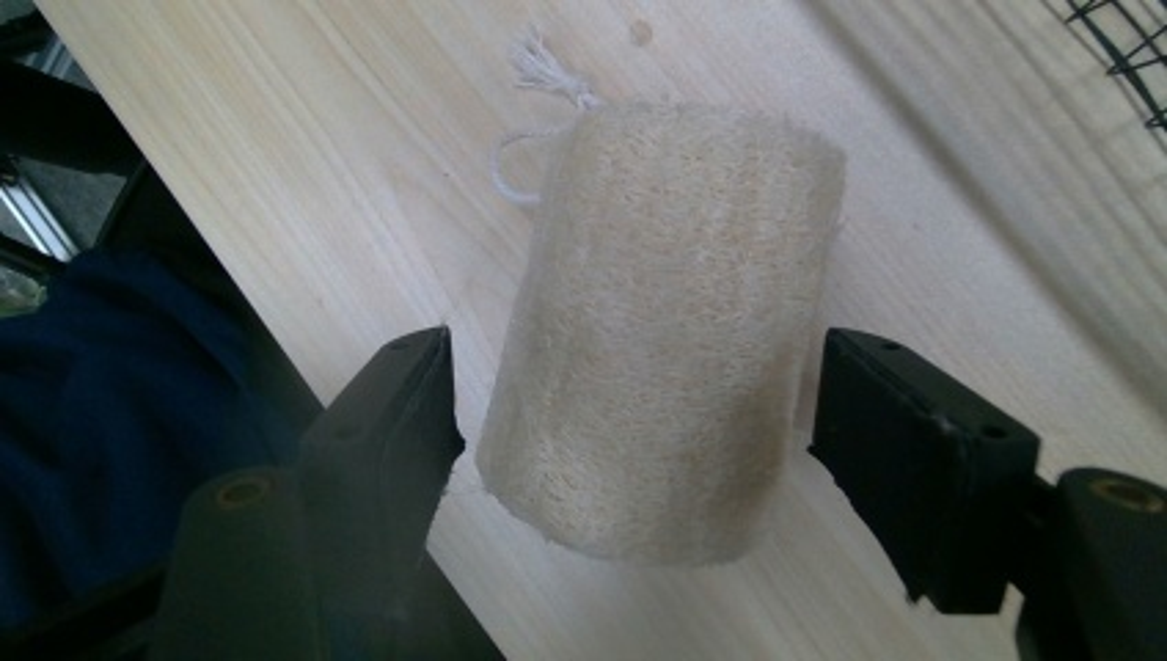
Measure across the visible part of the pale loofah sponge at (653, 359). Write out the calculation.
True size ≈ 7.9 cm
Opposite edges: (605, 555), (716, 108)
Apparent size = sqrt((716 - 605)^2 + (555 - 108)^2) = 461 px
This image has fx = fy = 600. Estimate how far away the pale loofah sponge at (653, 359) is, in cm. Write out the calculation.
Depth = focal length * true size / apparent size = 600 * 7.9 / 461 = 10.3 cm
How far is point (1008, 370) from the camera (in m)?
0.138
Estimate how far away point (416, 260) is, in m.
0.182
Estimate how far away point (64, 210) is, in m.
1.155
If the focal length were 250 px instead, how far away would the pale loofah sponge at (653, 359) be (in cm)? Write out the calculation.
Depth = focal length * true size / apparent size = 250 * 7.9 / 461 = 4.3 cm
